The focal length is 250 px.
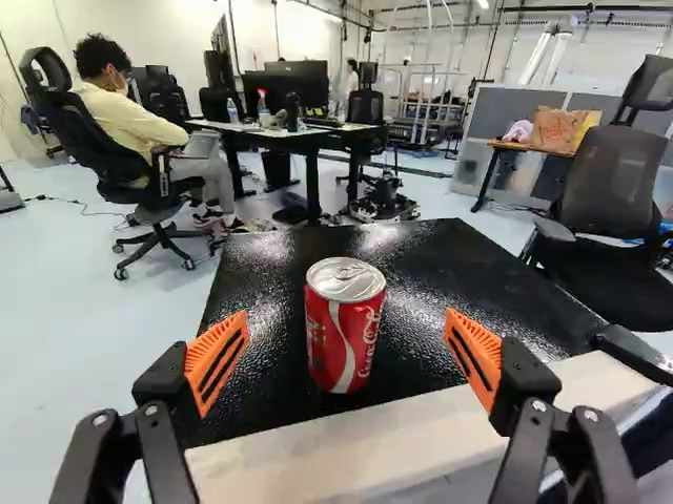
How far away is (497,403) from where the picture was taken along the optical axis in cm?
11.8

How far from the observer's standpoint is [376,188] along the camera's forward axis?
239.9 centimetres

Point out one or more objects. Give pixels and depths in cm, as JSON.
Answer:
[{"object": "red drink can", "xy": [346, 327], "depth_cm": 17.0}]

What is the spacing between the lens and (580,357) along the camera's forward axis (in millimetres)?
250

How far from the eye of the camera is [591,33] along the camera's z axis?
509.6 cm

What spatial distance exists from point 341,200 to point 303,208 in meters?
0.536

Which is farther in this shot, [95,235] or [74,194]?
[74,194]

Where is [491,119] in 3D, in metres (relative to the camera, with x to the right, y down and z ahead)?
(1.611, -1.597, 2.758)

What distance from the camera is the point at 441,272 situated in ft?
1.199

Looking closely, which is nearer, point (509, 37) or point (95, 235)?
point (95, 235)

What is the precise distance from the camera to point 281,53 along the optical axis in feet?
18.215

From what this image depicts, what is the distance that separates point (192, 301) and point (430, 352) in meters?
1.517

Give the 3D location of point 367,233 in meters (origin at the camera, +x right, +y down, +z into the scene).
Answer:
(0.039, -0.053, 0.458)

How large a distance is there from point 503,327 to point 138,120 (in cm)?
161.0

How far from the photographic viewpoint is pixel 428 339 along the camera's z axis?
26.2cm

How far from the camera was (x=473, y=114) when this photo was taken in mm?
2831

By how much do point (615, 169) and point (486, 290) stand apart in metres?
1.244
